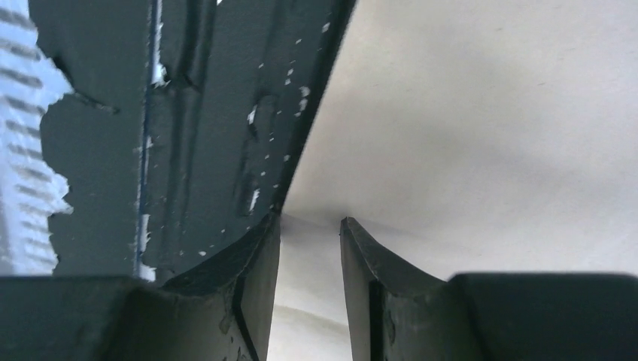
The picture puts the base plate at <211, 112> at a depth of 5.0 in.
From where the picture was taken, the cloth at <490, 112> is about 4.7 in away.
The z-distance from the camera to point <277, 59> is 4.5 in.
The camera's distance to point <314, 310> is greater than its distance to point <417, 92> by 2.2 in.
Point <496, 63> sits 4.3 in from the camera.
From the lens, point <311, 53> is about 4.5 in away.
